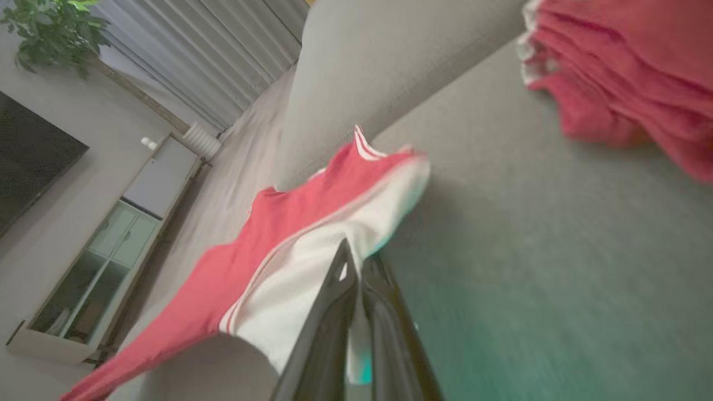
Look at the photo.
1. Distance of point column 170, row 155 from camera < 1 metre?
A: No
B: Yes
A: No
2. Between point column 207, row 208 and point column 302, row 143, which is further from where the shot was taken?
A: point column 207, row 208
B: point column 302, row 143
A: point column 207, row 208
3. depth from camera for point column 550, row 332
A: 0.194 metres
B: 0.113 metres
B: 0.113 metres
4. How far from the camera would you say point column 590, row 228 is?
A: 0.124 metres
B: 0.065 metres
A: 0.124 metres
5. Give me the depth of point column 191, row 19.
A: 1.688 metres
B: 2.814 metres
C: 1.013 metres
B: 2.814 metres
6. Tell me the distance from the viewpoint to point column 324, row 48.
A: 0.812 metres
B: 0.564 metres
A: 0.812 metres
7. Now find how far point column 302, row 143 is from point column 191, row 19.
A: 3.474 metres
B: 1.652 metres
A: 3.474 metres
